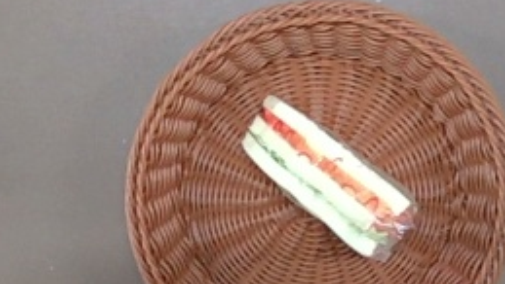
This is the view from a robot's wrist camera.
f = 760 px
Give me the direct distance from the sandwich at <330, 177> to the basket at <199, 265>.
0.150 metres
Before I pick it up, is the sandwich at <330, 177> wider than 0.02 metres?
yep
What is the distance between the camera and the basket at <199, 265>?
0.615 metres
